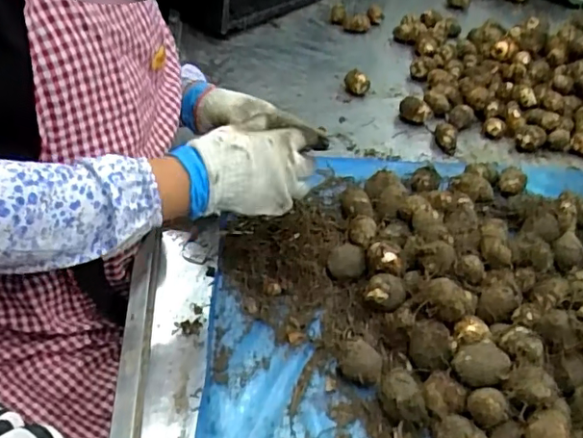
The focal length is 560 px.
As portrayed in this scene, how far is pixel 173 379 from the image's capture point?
0.536 metres

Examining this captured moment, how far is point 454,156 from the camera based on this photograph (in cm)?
86.1

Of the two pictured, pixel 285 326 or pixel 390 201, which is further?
pixel 390 201

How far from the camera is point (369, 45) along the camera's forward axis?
114.1cm

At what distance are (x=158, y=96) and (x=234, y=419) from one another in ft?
1.122

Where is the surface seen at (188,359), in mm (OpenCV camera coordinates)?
(-103, 140, 556)

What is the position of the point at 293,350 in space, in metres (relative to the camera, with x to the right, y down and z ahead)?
(0.002, 0.134, 0.566)

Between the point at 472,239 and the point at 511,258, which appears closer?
the point at 511,258

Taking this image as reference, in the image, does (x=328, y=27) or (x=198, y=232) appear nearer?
(x=198, y=232)

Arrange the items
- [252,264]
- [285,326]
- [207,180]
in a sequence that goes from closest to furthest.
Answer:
[207,180] < [285,326] < [252,264]

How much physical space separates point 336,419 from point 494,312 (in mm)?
203

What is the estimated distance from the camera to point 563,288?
0.626 metres

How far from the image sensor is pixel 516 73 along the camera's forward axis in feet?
3.094

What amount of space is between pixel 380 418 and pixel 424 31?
837 mm

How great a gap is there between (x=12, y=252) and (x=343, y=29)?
0.898 metres

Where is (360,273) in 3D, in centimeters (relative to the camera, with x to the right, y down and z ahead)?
(7.7, 6.2, 63.3)

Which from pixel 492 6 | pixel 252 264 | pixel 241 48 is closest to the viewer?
pixel 252 264

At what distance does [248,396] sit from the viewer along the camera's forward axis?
525mm

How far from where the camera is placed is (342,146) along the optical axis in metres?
0.863

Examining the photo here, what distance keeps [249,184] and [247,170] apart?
1.3 centimetres

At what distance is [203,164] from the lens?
1.683 ft

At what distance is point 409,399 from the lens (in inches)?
19.60

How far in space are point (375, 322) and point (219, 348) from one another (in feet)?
0.538
